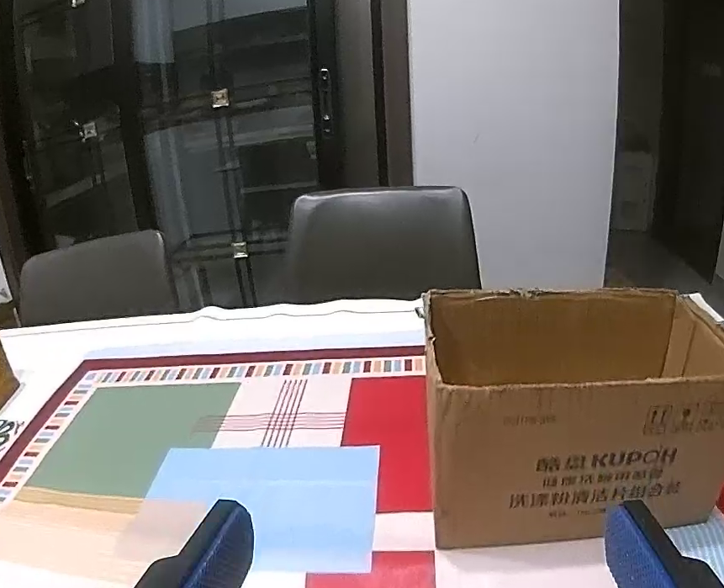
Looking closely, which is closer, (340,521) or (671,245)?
(340,521)

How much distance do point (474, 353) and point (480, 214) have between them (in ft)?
3.653

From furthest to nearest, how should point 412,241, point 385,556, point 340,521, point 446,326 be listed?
point 412,241 > point 446,326 > point 340,521 > point 385,556

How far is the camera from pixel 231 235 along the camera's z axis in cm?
173.1

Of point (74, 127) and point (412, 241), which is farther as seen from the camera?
point (74, 127)

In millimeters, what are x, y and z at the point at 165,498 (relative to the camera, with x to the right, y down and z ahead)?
(-192, 185, 438)

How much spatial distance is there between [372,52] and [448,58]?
0.234 meters

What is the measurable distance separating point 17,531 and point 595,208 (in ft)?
5.144

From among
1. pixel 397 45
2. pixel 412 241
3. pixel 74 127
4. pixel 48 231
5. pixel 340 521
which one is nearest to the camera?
pixel 340 521

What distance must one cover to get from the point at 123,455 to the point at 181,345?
0.815 ft

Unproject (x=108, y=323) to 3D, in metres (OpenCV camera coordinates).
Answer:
(-0.453, 0.038, 0.845)

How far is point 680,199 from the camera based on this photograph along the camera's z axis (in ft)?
9.614

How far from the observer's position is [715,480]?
12.02 inches

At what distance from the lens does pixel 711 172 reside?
249.5cm

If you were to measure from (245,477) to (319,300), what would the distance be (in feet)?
2.031

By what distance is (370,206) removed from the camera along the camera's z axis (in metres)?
1.052

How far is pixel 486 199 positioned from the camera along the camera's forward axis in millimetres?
1471

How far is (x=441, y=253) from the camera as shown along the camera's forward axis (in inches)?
40.39

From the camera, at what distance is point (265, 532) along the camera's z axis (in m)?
0.391

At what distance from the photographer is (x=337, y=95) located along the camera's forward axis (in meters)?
1.489

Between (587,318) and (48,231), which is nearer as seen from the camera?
(587,318)

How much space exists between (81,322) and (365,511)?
0.712m

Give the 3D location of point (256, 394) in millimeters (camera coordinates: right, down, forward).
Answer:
(-125, 115, 590)
